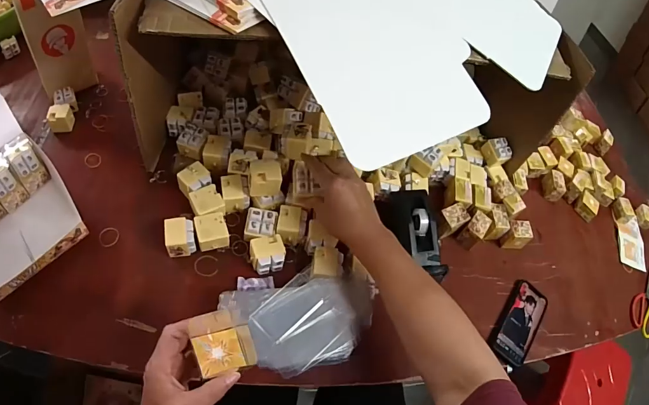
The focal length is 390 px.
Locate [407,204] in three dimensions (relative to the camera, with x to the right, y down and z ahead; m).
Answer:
(0.134, 0.005, 0.618)

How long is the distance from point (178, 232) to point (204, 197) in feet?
0.227

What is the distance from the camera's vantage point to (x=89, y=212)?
0.534 metres

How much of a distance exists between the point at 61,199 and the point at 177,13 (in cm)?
35.3

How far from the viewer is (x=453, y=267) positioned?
0.626 m

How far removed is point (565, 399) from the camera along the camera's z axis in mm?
679

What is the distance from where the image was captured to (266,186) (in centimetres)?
55.4

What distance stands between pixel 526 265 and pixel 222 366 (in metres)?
0.557

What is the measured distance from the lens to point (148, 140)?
564 mm

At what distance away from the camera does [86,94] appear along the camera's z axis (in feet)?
2.127

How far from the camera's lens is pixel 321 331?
1.586 feet

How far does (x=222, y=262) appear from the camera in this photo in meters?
0.548

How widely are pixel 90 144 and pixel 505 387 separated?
716mm

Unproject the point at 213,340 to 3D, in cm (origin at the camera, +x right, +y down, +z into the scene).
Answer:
(-10.8, 14.2, 36.7)

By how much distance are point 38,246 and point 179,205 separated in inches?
9.27

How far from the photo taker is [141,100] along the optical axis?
1.627 feet

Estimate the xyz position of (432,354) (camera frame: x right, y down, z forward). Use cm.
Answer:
(12.3, 16.6, 39.4)
